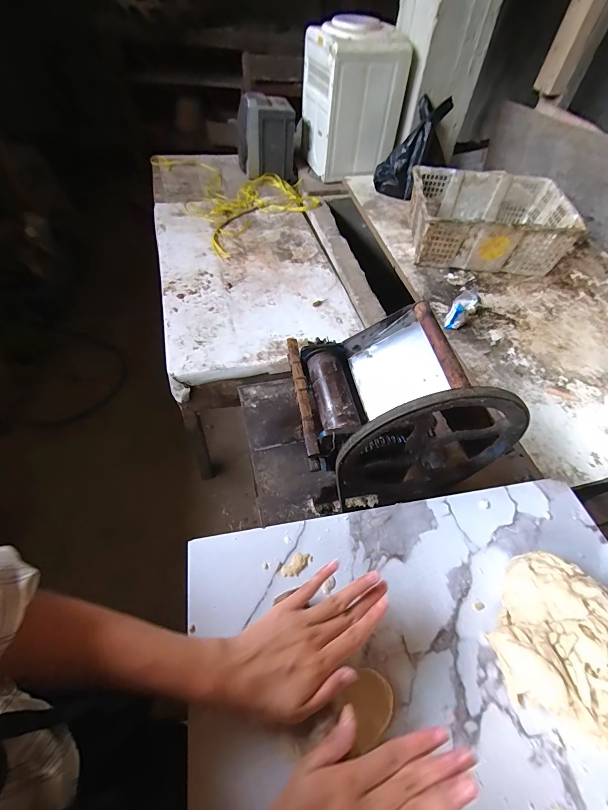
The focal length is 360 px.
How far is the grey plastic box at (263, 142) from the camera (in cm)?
147.4
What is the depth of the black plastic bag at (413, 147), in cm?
133.8
